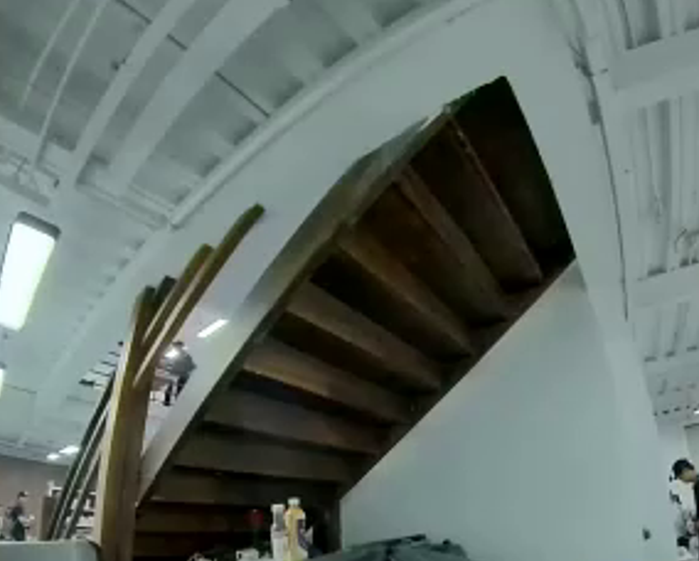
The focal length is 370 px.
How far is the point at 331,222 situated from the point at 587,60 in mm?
933

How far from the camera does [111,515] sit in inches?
50.95

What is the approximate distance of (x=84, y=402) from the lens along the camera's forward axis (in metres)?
3.605

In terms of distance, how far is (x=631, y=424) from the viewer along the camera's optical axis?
4.877ft

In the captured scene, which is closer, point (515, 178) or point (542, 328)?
point (515, 178)

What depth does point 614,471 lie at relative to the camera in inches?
51.53

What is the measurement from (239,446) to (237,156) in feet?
4.254

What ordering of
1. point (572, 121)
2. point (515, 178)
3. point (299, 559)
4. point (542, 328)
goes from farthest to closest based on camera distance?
point (542, 328) > point (515, 178) > point (572, 121) > point (299, 559)

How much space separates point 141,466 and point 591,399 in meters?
2.205

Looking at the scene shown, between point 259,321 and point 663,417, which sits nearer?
point 259,321

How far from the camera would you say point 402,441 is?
6.706 ft

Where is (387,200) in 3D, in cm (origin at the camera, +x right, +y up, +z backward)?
(12.8, 27.9, -131.1)

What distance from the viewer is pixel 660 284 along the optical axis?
2086 millimetres

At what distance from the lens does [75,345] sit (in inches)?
103.55

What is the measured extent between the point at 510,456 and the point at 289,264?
4.680 ft

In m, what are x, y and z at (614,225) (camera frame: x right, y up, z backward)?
(1.200, 0.312, -1.502)

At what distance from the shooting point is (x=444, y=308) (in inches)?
71.08

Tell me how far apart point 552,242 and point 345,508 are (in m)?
2.035

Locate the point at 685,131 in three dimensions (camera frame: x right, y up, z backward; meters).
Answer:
(1.456, 0.770, -1.300)

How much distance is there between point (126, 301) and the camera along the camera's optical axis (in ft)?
6.972

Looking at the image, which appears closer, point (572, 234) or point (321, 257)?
point (321, 257)

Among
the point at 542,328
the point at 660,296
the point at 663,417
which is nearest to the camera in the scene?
the point at 542,328

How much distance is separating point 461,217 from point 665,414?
16.856ft
